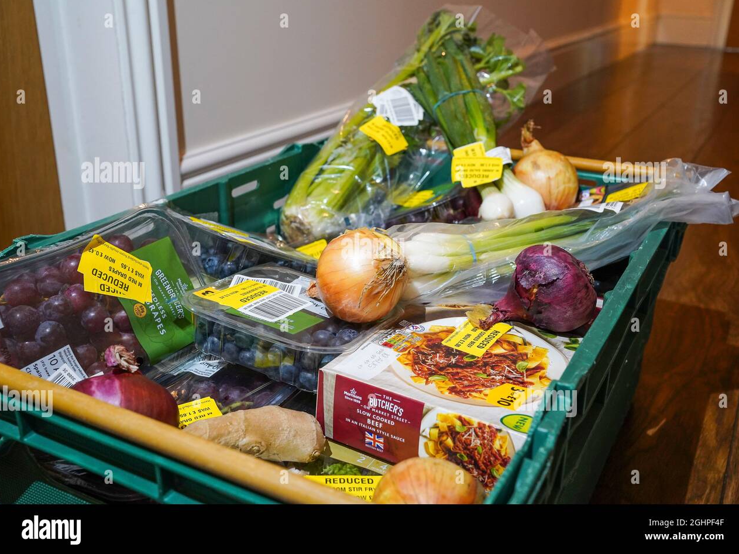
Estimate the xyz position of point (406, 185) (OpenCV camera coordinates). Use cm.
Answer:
(7, -17, 122)

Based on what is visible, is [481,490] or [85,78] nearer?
[481,490]

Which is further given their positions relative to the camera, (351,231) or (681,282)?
(681,282)

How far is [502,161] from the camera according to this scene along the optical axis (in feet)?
3.59

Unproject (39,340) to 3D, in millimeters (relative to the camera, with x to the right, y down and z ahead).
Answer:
(-337, 65, 683)

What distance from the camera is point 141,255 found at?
791mm

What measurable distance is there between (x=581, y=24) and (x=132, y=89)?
2.98m

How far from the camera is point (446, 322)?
0.77 metres

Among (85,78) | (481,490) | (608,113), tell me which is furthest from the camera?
(608,113)

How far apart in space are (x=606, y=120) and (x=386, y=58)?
1.47 m

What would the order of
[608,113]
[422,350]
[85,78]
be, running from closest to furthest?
[422,350]
[85,78]
[608,113]

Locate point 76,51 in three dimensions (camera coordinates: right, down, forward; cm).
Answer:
(-50, -38, 114)

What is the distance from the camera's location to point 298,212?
43.6 inches

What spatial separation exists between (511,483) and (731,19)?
579 centimetres

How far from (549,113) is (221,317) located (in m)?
2.54

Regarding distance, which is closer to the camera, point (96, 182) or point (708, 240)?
point (96, 182)

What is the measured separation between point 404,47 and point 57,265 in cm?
135

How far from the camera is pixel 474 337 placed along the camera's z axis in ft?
2.39

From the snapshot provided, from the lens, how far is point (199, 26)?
1.19 meters

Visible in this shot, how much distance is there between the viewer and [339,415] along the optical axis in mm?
667

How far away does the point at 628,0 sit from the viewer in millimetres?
4280

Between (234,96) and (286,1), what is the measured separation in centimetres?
23

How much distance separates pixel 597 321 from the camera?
63 centimetres
